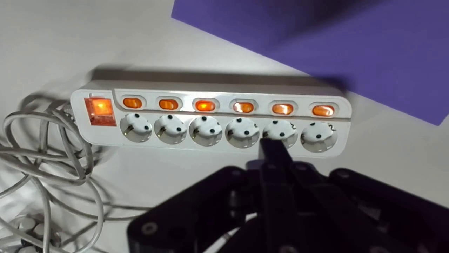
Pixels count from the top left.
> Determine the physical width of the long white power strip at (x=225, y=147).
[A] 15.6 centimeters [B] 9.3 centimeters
B
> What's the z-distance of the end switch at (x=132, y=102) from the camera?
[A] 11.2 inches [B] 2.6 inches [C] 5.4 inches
A
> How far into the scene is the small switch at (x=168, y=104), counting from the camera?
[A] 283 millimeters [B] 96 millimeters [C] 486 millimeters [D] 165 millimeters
A
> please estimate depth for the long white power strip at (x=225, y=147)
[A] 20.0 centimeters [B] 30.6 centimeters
B
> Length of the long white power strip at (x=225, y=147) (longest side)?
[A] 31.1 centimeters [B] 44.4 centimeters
A
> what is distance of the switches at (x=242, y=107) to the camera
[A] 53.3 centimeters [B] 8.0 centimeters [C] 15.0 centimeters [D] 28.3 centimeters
D
